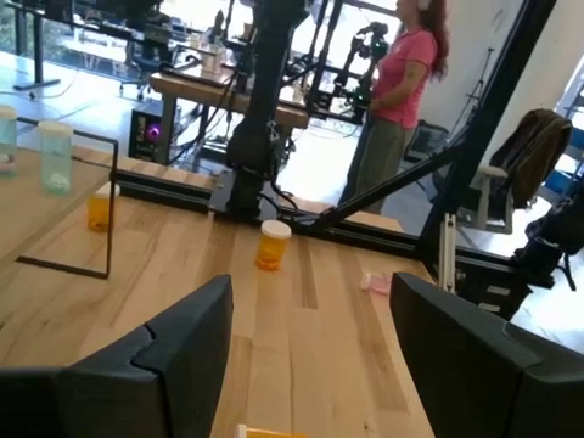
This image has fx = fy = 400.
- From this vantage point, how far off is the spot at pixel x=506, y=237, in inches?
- 98.3 in
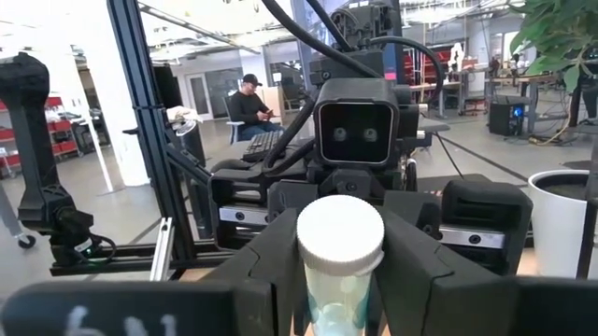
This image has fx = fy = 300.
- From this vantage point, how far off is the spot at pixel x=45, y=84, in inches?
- 21.4 in
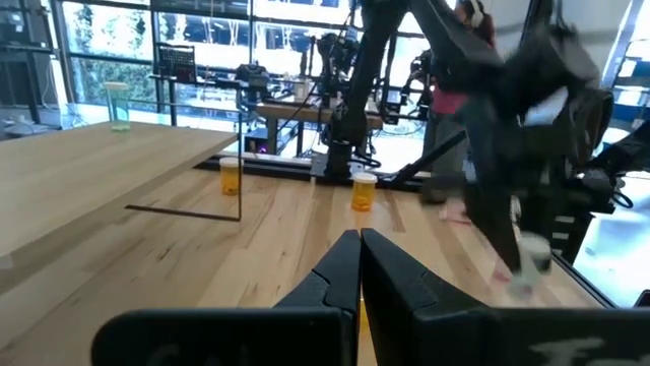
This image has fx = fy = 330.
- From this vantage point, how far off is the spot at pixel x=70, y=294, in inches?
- 13.7 in
